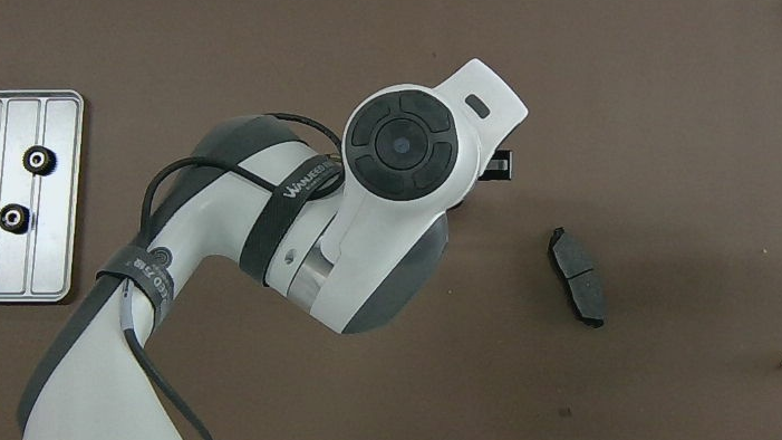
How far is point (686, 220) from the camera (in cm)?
88.2
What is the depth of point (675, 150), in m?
0.891
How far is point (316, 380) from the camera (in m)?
0.852
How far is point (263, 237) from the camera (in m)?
0.508
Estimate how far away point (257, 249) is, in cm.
51.4
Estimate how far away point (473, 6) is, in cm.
90.9
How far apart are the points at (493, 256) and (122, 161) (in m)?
0.441
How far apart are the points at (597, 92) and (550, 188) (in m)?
0.127
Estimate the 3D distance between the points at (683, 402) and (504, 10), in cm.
49.4
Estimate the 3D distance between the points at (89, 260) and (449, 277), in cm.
40.4
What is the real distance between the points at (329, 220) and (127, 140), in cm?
47.4
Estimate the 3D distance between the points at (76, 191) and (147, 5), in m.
0.234
